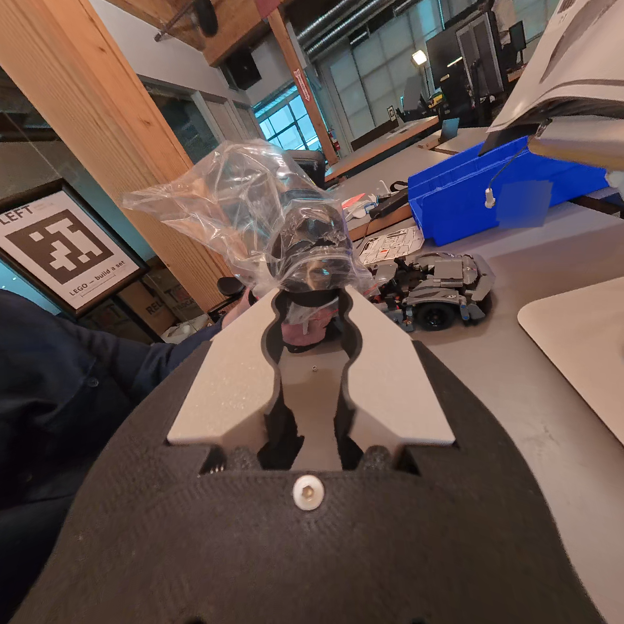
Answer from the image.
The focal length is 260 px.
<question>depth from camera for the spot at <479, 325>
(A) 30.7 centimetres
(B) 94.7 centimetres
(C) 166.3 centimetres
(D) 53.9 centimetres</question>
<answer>A</answer>
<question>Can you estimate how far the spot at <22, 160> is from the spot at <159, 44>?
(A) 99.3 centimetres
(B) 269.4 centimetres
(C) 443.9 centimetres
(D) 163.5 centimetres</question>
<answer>B</answer>
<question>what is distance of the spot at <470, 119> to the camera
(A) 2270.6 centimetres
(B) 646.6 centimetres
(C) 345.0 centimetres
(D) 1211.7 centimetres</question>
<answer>C</answer>
